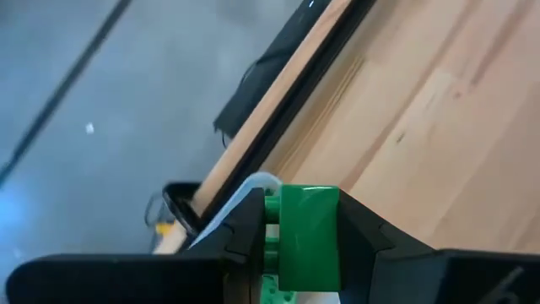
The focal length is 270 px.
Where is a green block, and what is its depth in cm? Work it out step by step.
Location: (308, 267)
Edge pixels: (279, 238), (336, 238)
Span in pixels = 336 - 279 = 57 px
True span ≈ 1.8 cm
Depth = focal length * true span / span in pixels = 270 * 1.8 / 57 = 8.5 cm
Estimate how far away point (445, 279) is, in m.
0.040
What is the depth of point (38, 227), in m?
1.390
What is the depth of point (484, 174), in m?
0.269
